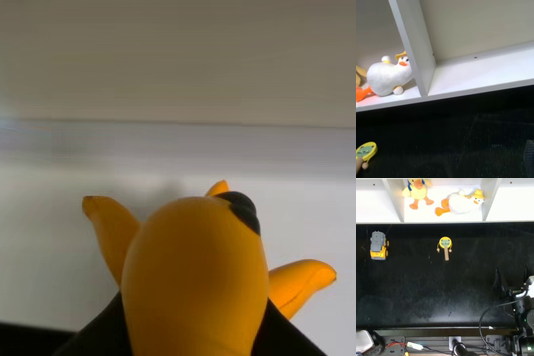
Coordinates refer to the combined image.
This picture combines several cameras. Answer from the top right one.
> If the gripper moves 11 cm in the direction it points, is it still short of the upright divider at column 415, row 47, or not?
yes
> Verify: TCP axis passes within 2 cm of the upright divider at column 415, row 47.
no
